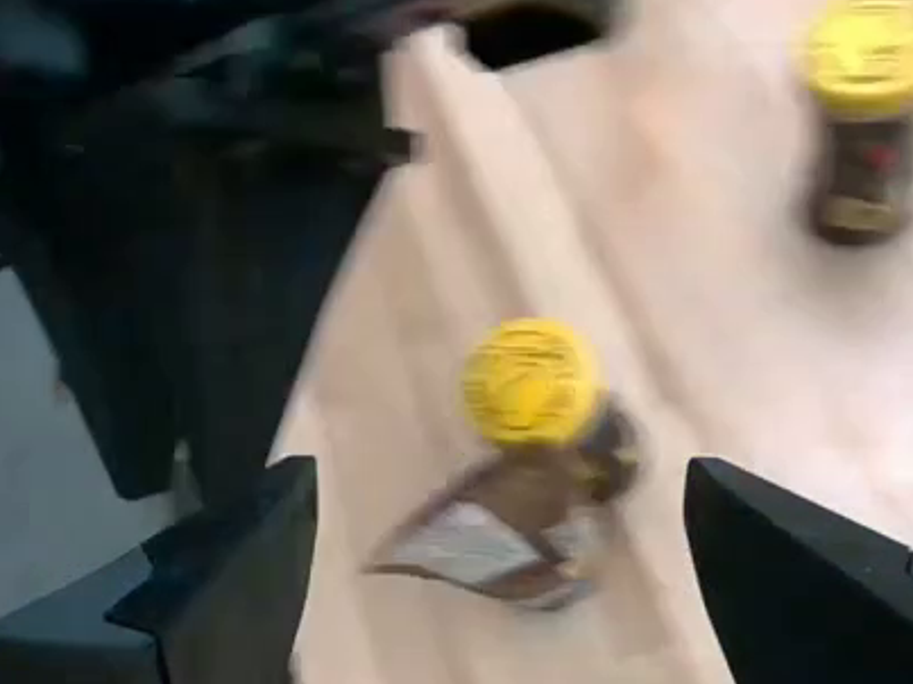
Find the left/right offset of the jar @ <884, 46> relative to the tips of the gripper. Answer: 14.1 centimeters to the right
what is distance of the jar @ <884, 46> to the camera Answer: Roughly 24.2 centimeters
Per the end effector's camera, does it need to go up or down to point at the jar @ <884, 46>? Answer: Up
